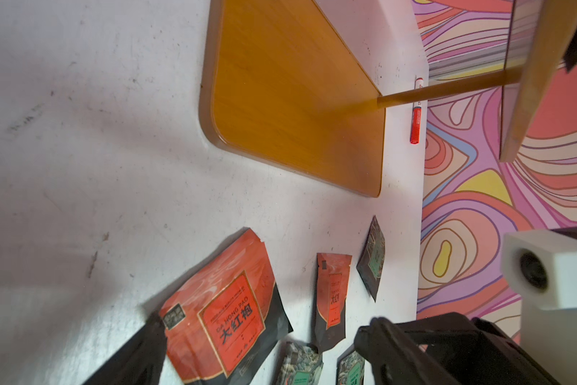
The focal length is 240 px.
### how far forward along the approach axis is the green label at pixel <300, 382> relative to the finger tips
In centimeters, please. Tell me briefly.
Approx. 5.5 cm.

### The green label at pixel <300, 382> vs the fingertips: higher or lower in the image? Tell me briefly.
The green label at pixel <300, 382> is lower in the image.

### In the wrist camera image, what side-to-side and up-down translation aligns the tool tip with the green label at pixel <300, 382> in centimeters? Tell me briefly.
2.9 cm right and 14.1 cm down.

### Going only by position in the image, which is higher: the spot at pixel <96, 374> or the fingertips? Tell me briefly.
In the image, the fingertips appear higher than the spot at pixel <96, 374>.

